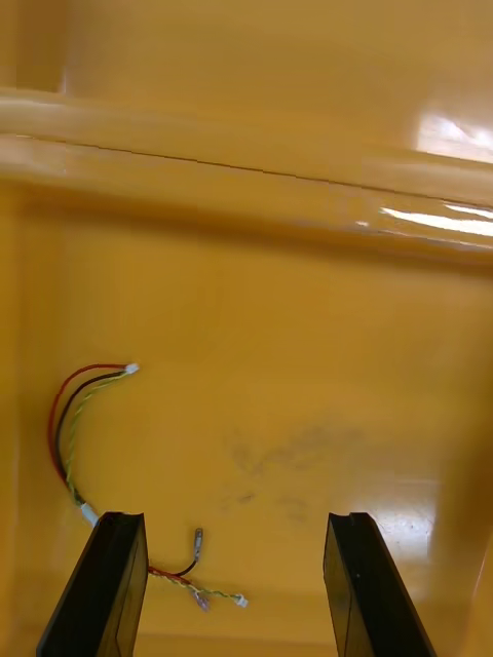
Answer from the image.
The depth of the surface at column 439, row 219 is 15.1cm.
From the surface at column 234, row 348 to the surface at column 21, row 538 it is 17.6cm.
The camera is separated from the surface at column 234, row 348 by 22.5cm.
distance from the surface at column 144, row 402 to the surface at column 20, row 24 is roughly 19.5cm
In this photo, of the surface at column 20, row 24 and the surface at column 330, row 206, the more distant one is the surface at column 20, row 24.
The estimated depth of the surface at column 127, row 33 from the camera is 19.1cm.
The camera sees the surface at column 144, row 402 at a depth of 22.9cm.
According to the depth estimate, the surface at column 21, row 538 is 24.4cm from the camera.
